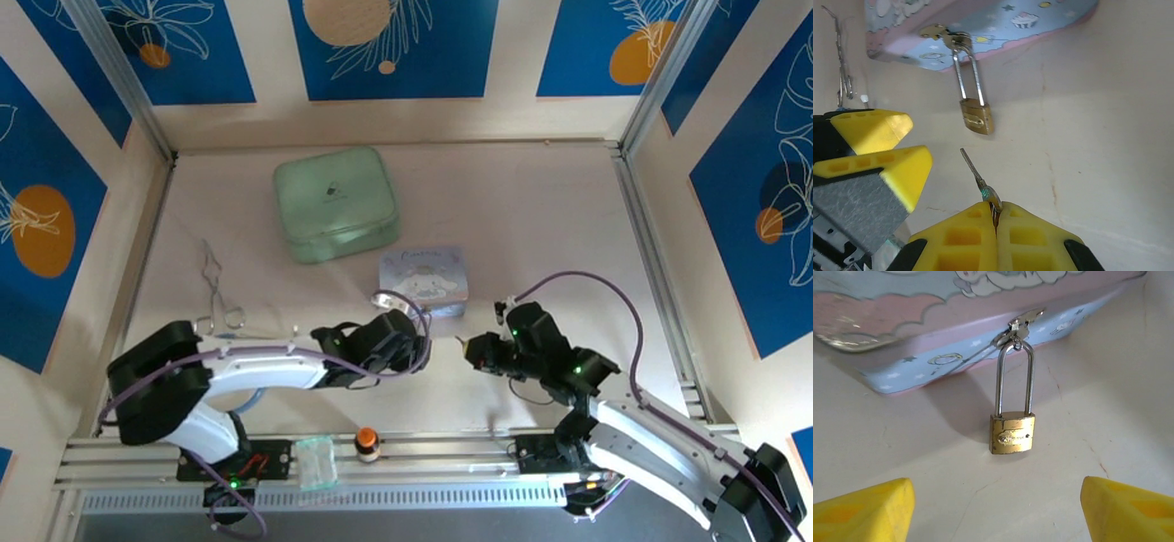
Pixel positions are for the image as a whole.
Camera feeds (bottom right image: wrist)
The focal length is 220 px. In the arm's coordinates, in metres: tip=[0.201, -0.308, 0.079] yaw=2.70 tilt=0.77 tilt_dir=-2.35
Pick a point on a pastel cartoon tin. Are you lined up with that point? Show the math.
Pastel cartoon tin: pixel (926, 333)
Spot straight below the gripper: (971, 479)
Gap right in the picture ≈ -0.033 m
Gap up in the picture ≈ 0.058 m
Picture right, in the arm's axes = (cos(yaw), sin(yaw)) = (cos(2.70), sin(2.70)) = (-0.904, 0.427)
Picture up, in the arm's axes = (-sin(yaw), cos(yaw)) = (-0.427, -0.904)
Move = gap right × picture right + gap up × picture up = -0.033 × (-0.904, 0.427) + 0.058 × (-0.427, -0.904) = (0.005, -0.067) m
Goal = tip + move = (0.201, -0.308) + (0.005, -0.067) = (0.206, -0.375) m
Length of the move = √(0.005² + (-0.067)²) = 0.067 m
Lined up (within 0.02 m)? 0.067 ≥ 0.02, so no
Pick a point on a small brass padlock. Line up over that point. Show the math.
Small brass padlock: pixel (1011, 432)
Spot straight below the gripper: (971, 479)
Gap right in the picture ≈ 0.022 m
Gap up in the picture ≈ 0.028 m
Picture right, in the arm's axes = (cos(yaw), sin(yaw)) = (cos(2.70), sin(2.70)) = (-0.904, 0.427)
Picture up, in the arm's axes = (-sin(yaw), cos(yaw)) = (-0.427, -0.904)
Move = gap right × picture right + gap up × picture up = 0.022 × (-0.904, 0.427) + 0.028 × (-0.427, -0.904) = (-0.032, -0.016) m
Goal = tip + move = (0.201, -0.308) + (-0.032, -0.016) = (0.169, -0.324) m
Length of the move = √((-0.032)² + (-0.016)²) = 0.036 m
Already lined up (within 0.02 m)? 0.036 ≥ 0.02, so no
